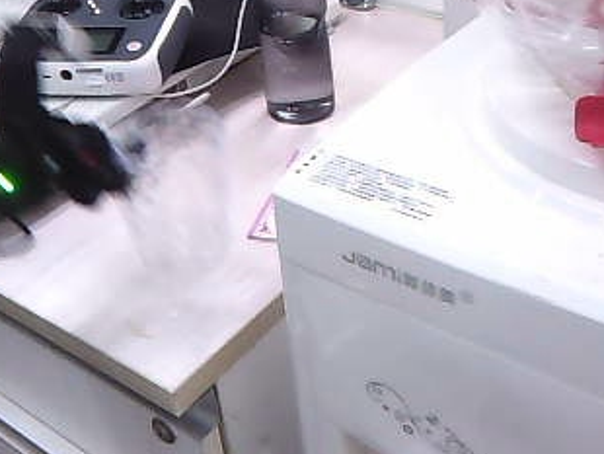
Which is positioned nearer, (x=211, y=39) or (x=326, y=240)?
(x=326, y=240)

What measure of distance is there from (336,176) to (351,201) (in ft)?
0.069

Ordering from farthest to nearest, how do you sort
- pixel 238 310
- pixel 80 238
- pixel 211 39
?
1. pixel 211 39
2. pixel 80 238
3. pixel 238 310

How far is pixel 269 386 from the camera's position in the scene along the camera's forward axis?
696 mm

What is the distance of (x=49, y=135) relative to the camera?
1.912 ft

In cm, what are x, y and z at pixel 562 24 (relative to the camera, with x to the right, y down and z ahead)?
(9.9, -7.7, 33.4)

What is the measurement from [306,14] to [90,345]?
359 mm

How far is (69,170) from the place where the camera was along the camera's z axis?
580mm

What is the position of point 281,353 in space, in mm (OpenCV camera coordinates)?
(-16, 97, 693)

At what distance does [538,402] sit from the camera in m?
0.386

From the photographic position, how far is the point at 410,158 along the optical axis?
0.429 m

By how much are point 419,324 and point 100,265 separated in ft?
1.254

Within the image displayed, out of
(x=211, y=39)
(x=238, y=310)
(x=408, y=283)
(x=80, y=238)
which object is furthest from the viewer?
(x=211, y=39)

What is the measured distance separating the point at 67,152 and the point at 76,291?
0.158 meters

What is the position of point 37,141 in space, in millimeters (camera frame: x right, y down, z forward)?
(-172, -56, 576)

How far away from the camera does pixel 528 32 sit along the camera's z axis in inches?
13.97

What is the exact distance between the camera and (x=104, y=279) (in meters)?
0.708

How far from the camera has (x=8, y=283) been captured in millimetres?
717

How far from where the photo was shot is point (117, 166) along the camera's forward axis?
0.594 m

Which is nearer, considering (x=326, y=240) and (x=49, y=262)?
(x=326, y=240)

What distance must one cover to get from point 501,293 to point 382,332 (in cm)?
7.9

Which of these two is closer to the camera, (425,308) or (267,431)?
(425,308)

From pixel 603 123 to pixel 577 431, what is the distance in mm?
129
